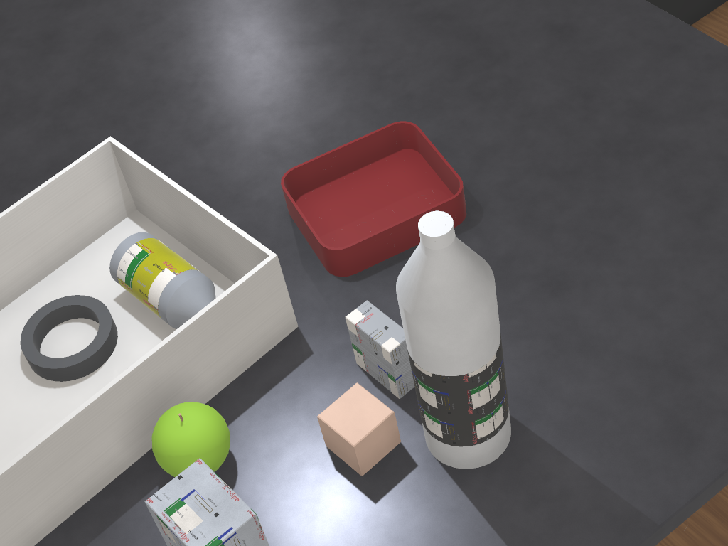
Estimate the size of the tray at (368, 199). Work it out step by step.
Actual size ≈ 19.1 cm
Edge pixels: (301, 231), (447, 162)
Apparent size = √((447 - 301)² + (231 - 162)²) = 161 px
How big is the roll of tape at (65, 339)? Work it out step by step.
Actual size ≈ 10.3 cm
Edge pixels: (27, 359), (111, 317)
Apparent size = √((111 - 27)² + (359 - 317)²) = 94 px
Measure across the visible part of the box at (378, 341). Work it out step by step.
Actual size ≈ 9.8 cm
Edge pixels: (368, 302), (391, 391)
Apparent size = √((391 - 368)² + (391 - 302)²) = 92 px
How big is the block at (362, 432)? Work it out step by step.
Actual size ≈ 7.5 cm
Edge pixels: (335, 401), (384, 456)
Apparent size = √((384 - 335)² + (456 - 401)²) = 74 px
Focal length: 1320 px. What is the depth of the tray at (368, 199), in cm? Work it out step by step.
Depth = focal length · actual size / apparent size = 1320 · 19.1 / 161 = 156.6 cm
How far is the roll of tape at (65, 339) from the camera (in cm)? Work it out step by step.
Depth = focal length · actual size / apparent size = 1320 · 10.3 / 94 = 144.6 cm
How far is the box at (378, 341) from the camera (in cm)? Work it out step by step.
Depth = focal length · actual size / apparent size = 1320 · 9.8 / 92 = 140.6 cm
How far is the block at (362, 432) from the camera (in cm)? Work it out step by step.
Depth = focal length · actual size / apparent size = 1320 · 7.5 / 74 = 133.8 cm
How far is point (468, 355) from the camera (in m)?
1.176
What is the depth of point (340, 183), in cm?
160.0
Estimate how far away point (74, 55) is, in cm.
185.3
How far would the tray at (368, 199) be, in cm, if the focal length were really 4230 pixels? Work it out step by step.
Depth = focal length · actual size / apparent size = 4230 · 19.1 / 161 = 501.8 cm
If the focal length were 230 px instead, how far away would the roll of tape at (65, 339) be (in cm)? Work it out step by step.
Depth = focal length · actual size / apparent size = 230 · 10.3 / 94 = 25.2 cm
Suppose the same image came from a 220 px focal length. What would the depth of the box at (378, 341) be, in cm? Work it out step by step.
Depth = focal length · actual size / apparent size = 220 · 9.8 / 92 = 23.4 cm
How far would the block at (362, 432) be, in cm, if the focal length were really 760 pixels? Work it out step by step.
Depth = focal length · actual size / apparent size = 760 · 7.5 / 74 = 77.0 cm
